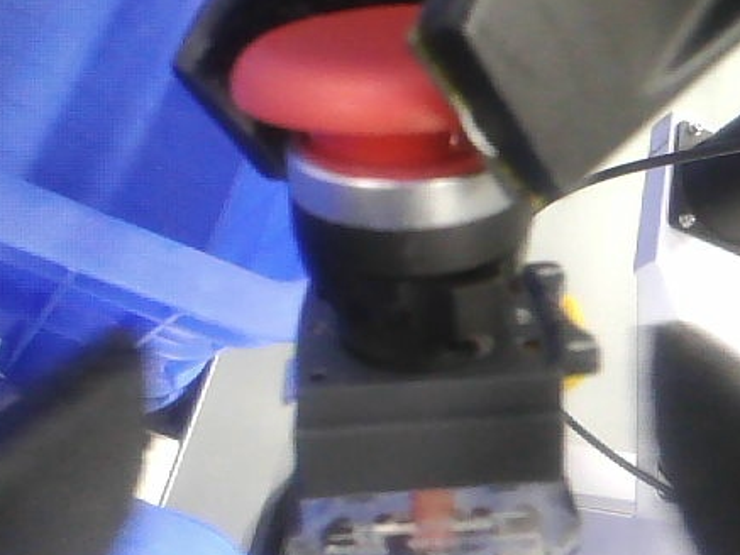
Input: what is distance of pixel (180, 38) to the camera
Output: 38 centimeters.
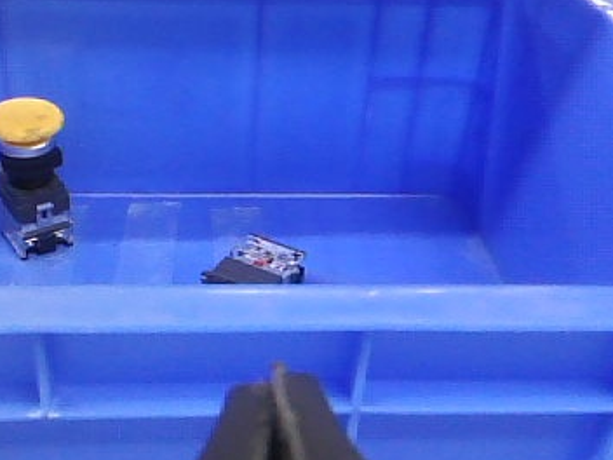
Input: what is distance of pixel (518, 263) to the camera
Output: 44 centimeters.
